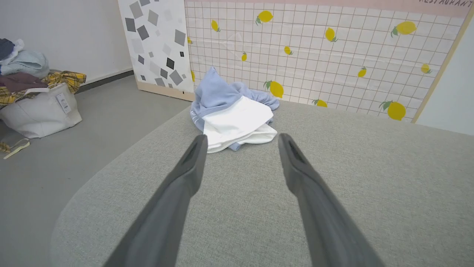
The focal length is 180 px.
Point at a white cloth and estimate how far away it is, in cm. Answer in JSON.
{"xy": [236, 124], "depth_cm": 31.5}
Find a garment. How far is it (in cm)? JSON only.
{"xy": [231, 108], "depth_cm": 32.5}
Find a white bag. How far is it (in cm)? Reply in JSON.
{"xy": [35, 116], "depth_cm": 88.3}
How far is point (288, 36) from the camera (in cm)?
87.5
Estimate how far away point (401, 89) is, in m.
0.794
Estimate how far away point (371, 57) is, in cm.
78.4
